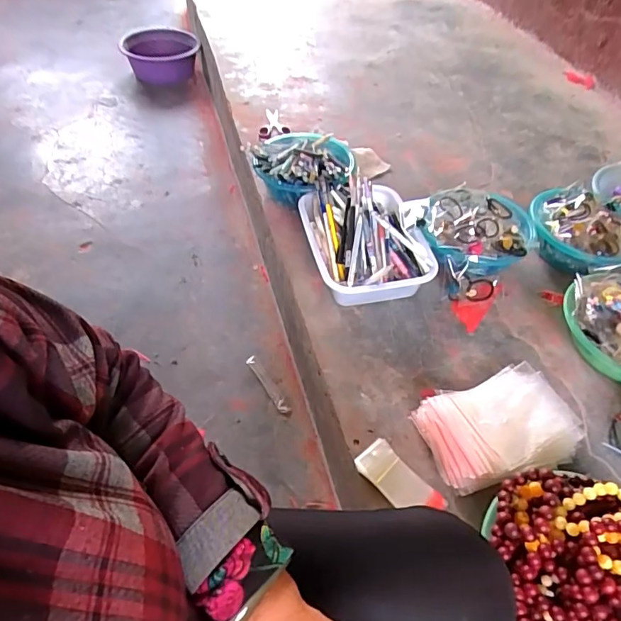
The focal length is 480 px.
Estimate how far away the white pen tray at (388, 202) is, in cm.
92.4
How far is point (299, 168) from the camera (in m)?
1.03
